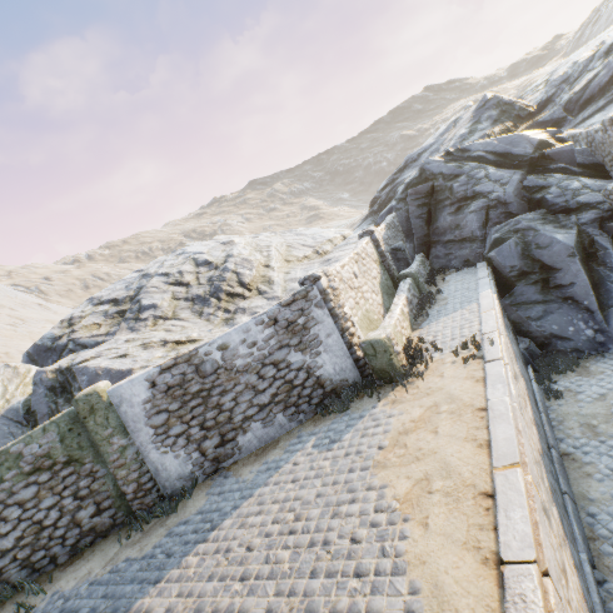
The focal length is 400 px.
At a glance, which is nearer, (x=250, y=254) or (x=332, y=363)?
(x=332, y=363)

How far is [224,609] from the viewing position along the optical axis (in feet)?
20.1

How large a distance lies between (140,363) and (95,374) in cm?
132

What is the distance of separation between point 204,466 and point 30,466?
381 centimetres

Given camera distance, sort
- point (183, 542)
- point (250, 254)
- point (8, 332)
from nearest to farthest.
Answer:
point (183, 542)
point (250, 254)
point (8, 332)

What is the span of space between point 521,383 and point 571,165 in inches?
399

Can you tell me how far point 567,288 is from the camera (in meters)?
13.3

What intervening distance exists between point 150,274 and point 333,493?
55.3ft

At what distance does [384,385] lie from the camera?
1005cm

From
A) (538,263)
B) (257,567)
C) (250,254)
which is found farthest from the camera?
(250,254)

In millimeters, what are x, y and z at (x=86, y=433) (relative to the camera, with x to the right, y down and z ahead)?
(-5039, 2869, 9498)

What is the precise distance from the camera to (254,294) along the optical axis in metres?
16.8

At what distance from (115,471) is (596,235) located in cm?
1568

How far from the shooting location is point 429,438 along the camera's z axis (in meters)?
7.40

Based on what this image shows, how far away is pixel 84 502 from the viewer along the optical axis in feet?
31.7

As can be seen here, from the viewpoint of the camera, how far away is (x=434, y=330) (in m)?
11.8

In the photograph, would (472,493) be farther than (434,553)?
Yes

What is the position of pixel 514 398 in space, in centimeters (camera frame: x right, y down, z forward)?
(370, 160, 729)

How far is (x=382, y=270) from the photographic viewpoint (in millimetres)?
15076

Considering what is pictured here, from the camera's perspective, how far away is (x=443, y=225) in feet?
56.8

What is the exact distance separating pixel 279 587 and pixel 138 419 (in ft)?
17.3

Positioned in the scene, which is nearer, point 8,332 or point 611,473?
point 611,473

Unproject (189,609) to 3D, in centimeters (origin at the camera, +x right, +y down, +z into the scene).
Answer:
(-175, 451, 646)
